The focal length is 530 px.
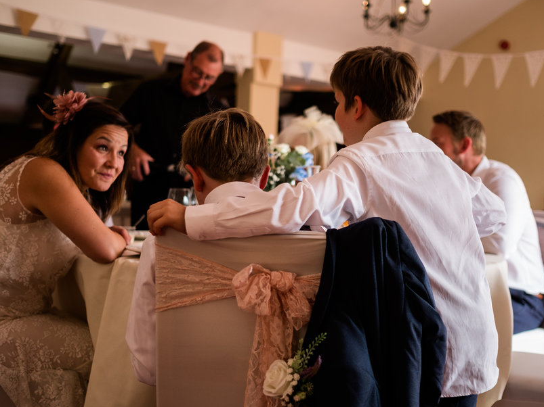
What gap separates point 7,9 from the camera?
527 cm

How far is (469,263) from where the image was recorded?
1.22 m

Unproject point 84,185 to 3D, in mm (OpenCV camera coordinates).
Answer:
(-676, -64, 1946)

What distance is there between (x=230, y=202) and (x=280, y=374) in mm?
361

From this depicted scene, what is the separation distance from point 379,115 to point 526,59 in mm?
6241

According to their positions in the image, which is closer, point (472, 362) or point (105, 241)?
point (472, 362)

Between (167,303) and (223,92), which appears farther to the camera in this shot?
(223,92)

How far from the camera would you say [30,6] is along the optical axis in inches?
212

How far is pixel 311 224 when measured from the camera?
4.00 ft

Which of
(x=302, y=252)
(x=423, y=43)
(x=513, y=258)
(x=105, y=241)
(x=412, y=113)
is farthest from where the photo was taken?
(x=423, y=43)

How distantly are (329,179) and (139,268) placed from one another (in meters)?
0.49

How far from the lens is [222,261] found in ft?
3.64

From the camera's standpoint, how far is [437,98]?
781 centimetres

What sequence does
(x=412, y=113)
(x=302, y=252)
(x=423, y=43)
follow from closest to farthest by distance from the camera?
(x=302, y=252)
(x=412, y=113)
(x=423, y=43)

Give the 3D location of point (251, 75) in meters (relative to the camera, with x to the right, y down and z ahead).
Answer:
(-0.26, -1.64, 6.82)

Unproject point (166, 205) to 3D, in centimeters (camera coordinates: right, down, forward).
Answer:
(-22, 1, 113)

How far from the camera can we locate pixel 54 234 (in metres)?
1.82

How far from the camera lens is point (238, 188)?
50.3 inches

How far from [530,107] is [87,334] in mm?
6846

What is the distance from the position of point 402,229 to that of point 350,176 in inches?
7.2

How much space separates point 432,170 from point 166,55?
220 inches

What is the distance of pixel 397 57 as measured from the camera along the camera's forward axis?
1.36 metres

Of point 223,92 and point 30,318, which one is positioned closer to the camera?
point 30,318
